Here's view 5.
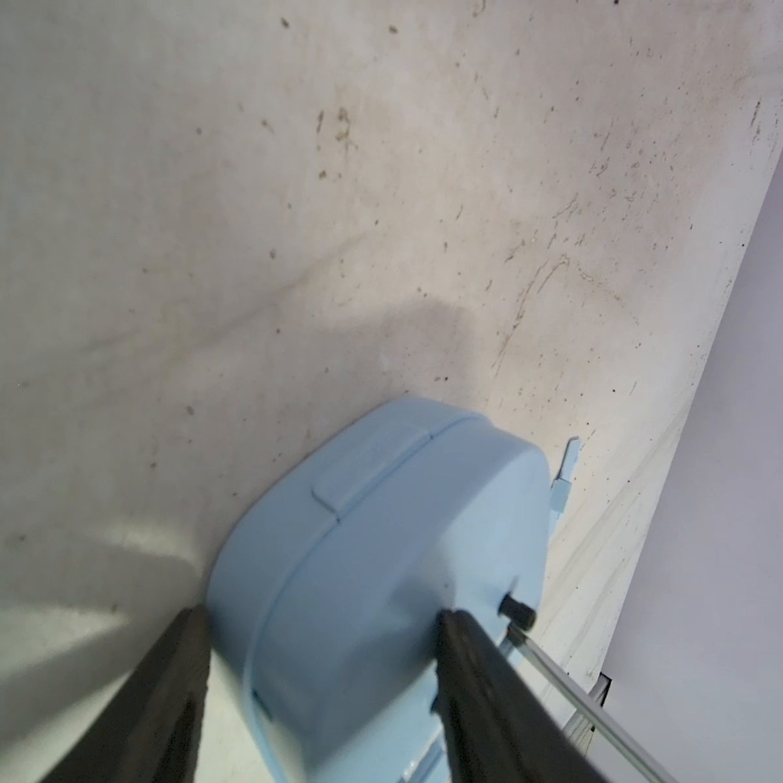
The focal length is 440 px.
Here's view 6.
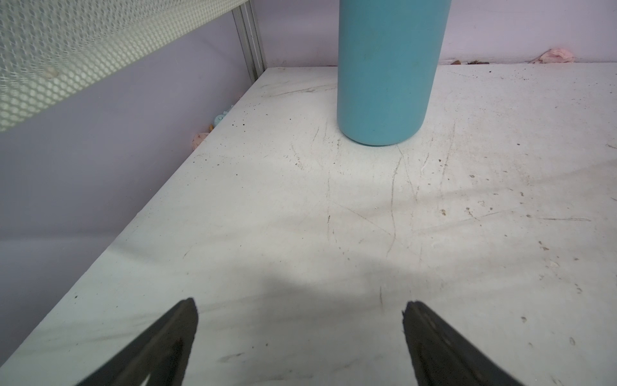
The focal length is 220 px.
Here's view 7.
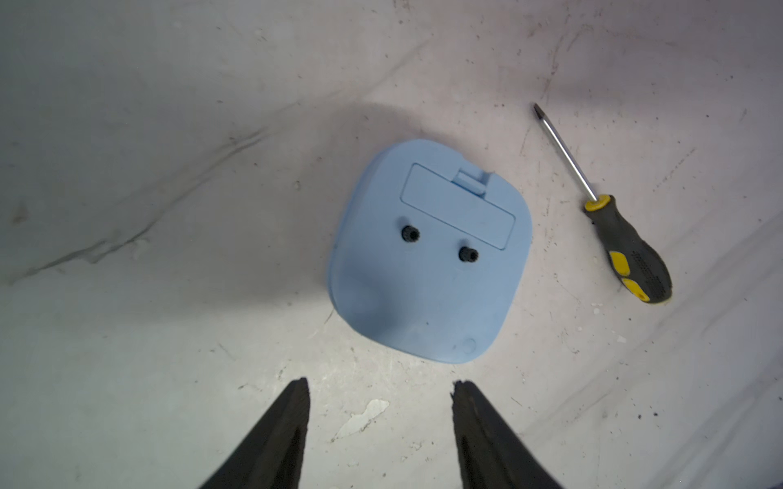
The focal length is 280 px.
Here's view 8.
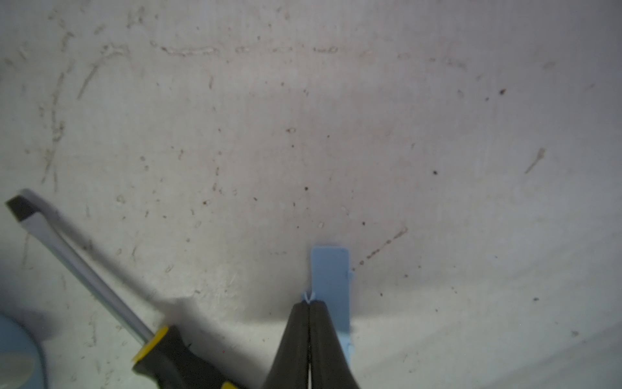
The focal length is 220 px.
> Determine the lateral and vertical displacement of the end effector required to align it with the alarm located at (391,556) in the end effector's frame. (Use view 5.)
1.1 cm to the right; 2.5 cm up
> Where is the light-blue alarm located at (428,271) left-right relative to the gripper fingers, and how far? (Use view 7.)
2.0 cm to the right
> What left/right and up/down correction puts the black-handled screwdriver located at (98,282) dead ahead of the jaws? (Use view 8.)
9.1 cm to the left; 1.2 cm up
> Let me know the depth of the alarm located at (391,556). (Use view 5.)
8.2 cm
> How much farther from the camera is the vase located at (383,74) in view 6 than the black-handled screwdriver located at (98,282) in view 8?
9.6 cm
